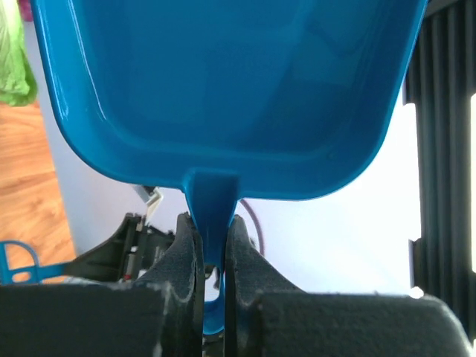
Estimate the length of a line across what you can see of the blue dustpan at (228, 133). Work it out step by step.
Physical size ≈ 11.2 cm
Opposite edges: (62, 133), (384, 133)
Apparent size = 384 - 62 = 322 px
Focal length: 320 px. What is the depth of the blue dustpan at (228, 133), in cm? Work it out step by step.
Distance from the camera = focal length × physical size / apparent size = 320 × 11.2 / 322 = 11.1 cm
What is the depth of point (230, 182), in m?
0.12
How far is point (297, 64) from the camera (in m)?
0.12
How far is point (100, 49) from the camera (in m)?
0.12
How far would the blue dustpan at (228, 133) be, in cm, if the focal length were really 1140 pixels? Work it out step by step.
Distance from the camera = focal length × physical size / apparent size = 1140 × 11.2 / 322 = 39.7 cm
